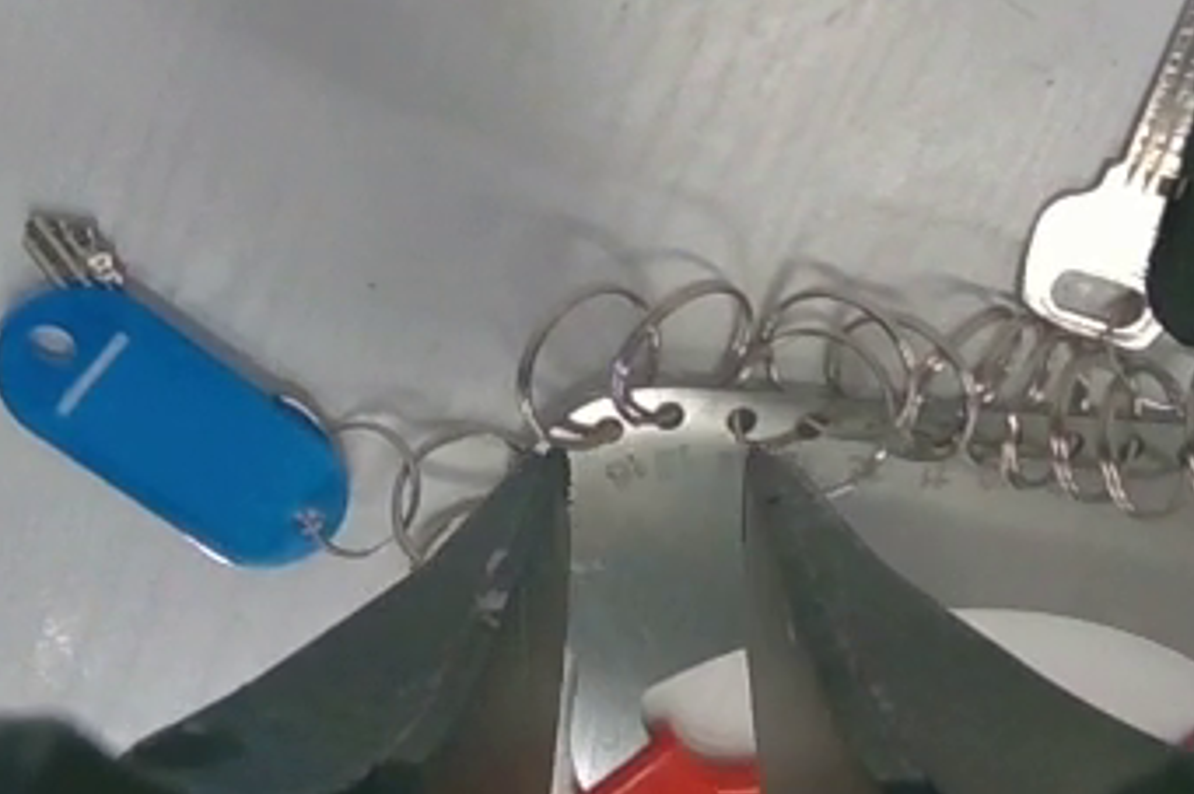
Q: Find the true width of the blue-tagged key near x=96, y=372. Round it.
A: About 2 centimeters
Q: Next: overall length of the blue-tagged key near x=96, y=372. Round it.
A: About 5 centimeters
